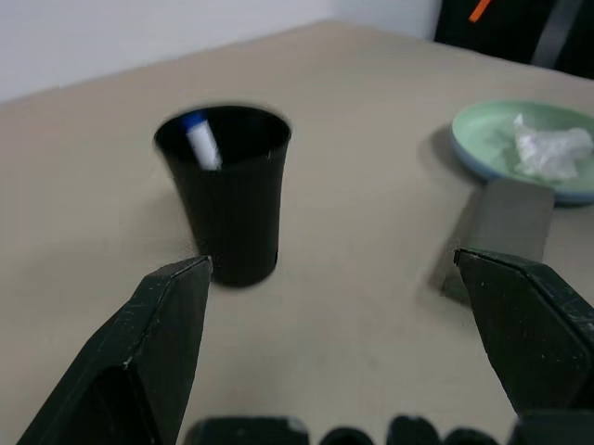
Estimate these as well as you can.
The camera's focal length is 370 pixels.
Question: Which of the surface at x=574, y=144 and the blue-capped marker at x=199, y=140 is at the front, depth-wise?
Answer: The blue-capped marker at x=199, y=140 is in front.

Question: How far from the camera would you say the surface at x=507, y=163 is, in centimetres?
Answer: About 39 cm.

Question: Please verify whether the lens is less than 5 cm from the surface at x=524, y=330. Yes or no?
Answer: No.

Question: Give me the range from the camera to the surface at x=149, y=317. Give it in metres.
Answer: I'd say 0.07 m.

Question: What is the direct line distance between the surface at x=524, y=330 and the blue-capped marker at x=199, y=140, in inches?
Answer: Just about 8 in.

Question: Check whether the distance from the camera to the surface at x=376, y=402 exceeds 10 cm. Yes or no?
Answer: Yes.

